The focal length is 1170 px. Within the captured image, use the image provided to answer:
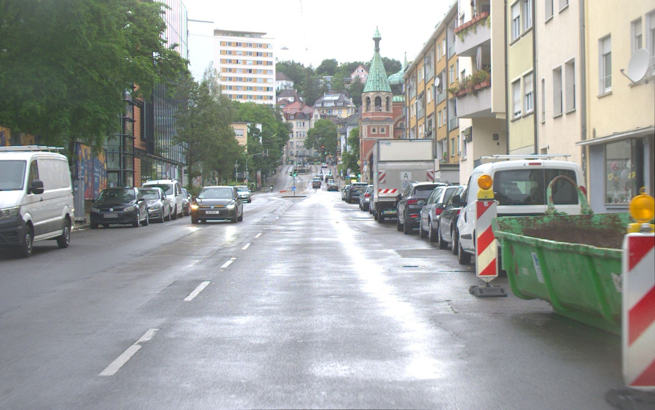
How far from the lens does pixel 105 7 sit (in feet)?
143

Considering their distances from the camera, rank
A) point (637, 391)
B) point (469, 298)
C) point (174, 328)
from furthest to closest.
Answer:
point (469, 298) → point (174, 328) → point (637, 391)

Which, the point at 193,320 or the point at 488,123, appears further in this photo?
the point at 488,123

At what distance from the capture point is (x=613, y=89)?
31165 millimetres

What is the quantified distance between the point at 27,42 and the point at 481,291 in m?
30.0

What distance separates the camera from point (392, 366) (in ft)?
30.1

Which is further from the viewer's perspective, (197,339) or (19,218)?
(19,218)

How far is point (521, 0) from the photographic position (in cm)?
4452

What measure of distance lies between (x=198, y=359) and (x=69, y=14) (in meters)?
40.6

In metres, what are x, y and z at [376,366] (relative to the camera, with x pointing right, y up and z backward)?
(0.40, -1.29, -9.17)

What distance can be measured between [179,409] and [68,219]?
20674mm

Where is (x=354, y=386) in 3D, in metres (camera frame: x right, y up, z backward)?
(0.20, -1.30, -8.24)

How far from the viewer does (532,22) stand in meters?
42.3

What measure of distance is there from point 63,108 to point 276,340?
32.9 m

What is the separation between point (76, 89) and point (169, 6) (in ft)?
42.7

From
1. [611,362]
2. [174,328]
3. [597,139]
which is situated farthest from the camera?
[597,139]

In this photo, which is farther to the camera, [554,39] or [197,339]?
[554,39]

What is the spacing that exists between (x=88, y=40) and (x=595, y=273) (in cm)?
3219

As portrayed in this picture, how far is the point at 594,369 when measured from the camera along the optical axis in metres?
8.51

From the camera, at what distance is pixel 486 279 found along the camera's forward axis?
1587 cm

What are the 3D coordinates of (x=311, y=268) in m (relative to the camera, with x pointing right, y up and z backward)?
(-0.23, -1.13, -19.73)

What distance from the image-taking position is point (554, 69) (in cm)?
3753

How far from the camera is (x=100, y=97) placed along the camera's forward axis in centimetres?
4313
